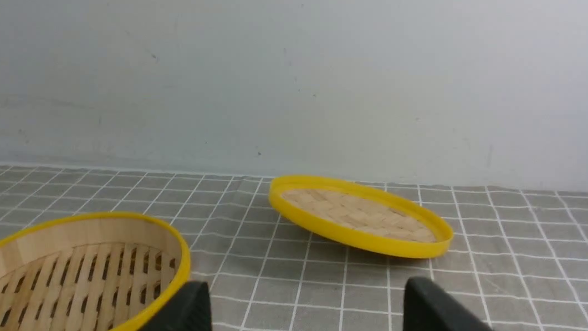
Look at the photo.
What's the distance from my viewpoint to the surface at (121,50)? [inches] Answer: That's 29.5 in.
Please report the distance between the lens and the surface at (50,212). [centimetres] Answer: Its depth is about 70.8 cm.
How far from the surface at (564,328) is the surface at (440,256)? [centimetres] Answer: Roughly 14.7 cm in a straight line.
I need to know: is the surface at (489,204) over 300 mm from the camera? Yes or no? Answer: yes
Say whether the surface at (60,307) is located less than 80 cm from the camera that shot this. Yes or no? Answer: yes
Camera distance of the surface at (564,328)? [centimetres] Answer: Around 47.5 cm.
